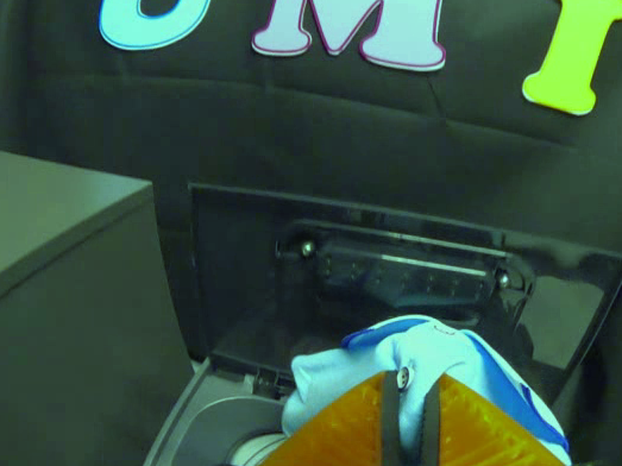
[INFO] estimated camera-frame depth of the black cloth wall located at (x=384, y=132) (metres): 0.639
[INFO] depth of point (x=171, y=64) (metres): 0.658
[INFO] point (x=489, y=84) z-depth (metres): 0.548
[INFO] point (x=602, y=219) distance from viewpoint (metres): 0.591
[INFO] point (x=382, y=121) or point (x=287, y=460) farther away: point (x=382, y=121)
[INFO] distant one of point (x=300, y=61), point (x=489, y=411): point (x=300, y=61)
